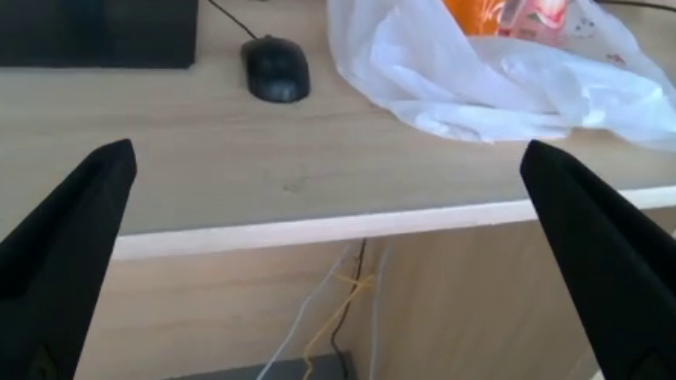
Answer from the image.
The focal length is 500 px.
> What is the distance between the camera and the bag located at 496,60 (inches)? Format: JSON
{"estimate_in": 14.0}
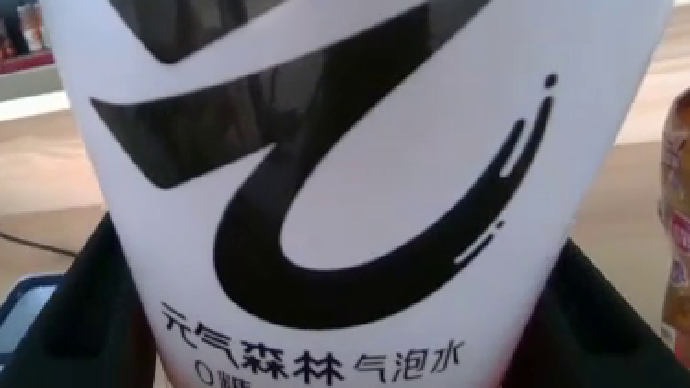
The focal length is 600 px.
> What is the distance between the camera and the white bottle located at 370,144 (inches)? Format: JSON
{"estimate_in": 2.3}
